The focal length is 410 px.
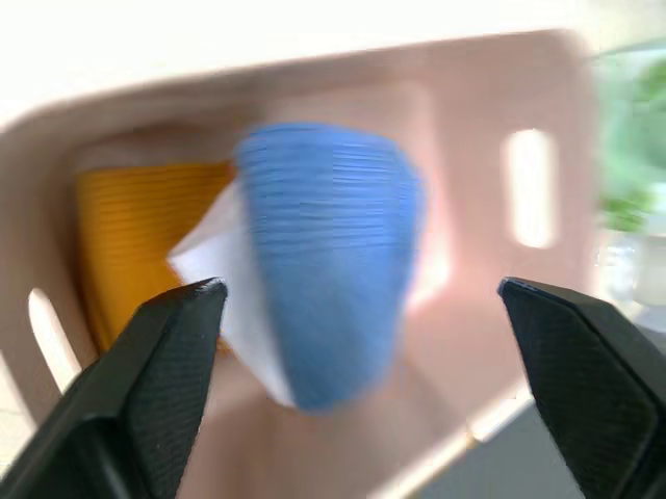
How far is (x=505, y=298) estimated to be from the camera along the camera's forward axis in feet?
0.341

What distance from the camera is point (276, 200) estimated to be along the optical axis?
0.417 ft

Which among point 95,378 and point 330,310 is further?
point 330,310

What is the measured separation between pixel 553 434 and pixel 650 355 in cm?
2.8

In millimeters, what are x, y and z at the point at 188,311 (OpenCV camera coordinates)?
(-27, 12, 76)

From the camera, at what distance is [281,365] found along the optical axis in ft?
0.438

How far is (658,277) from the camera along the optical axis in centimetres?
41.3

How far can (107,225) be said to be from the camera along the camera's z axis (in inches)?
5.79

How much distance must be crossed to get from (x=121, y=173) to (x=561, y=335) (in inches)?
5.79

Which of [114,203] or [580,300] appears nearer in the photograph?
[580,300]

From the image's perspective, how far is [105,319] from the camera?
153 millimetres

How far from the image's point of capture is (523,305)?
93 mm

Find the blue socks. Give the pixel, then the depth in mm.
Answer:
(328,259), 137 mm

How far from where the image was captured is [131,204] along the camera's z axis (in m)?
0.150

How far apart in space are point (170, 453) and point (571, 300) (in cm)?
7.7

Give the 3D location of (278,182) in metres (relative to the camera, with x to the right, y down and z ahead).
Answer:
(-0.016, -0.020, 0.127)

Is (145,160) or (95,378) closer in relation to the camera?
(95,378)

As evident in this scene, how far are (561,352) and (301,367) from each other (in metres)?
0.081
